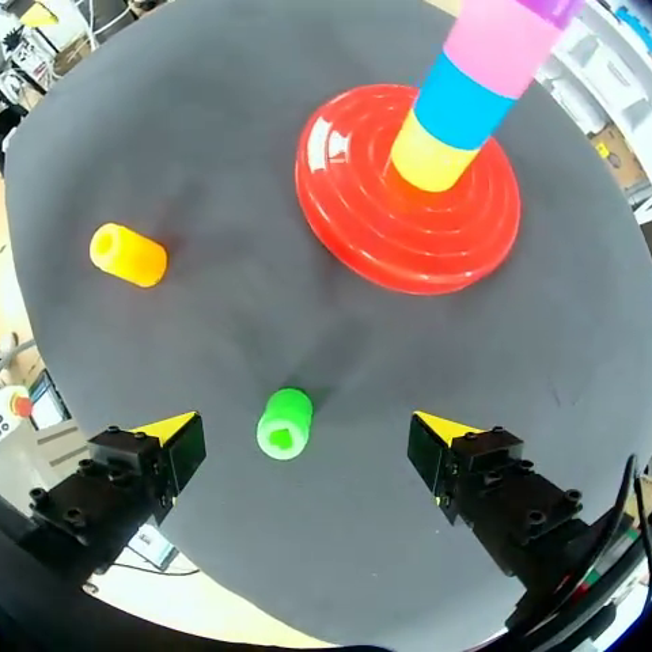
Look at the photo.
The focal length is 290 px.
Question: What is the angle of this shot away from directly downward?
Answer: 2 deg.

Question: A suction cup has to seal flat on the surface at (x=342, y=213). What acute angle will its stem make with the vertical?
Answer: 4 deg.

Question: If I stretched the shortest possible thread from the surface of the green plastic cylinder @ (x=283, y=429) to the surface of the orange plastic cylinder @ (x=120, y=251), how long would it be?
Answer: 10.6 cm.

